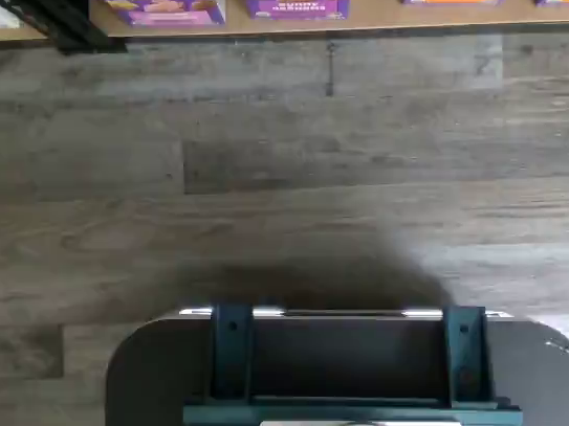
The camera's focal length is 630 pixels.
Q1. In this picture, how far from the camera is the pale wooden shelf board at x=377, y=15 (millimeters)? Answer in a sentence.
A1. The z-distance from the camera to the pale wooden shelf board at x=377, y=15 is 918 millimeters.

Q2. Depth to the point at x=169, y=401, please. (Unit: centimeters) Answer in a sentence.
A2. In camera coordinates, the point at x=169, y=401 has a depth of 65.7 centimeters.

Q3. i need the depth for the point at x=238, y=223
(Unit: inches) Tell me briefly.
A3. The point at x=238, y=223 sits 39.0 inches from the camera.

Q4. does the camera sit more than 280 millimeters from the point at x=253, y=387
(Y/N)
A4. Y

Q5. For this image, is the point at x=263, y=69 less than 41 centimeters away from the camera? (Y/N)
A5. N

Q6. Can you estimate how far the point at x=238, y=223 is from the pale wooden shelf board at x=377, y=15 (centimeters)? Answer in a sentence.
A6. The actual distance between the pale wooden shelf board at x=377, y=15 and the point at x=238, y=223 is close to 37.3 centimeters.

